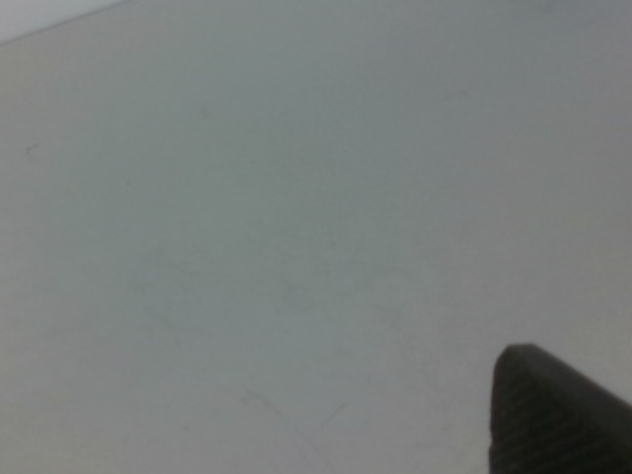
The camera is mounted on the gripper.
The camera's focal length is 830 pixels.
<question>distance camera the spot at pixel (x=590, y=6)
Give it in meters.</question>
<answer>0.582 m.</answer>
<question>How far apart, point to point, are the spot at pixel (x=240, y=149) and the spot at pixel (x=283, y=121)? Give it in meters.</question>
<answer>0.035 m.</answer>
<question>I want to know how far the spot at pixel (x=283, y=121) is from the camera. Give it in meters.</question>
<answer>0.527 m.</answer>
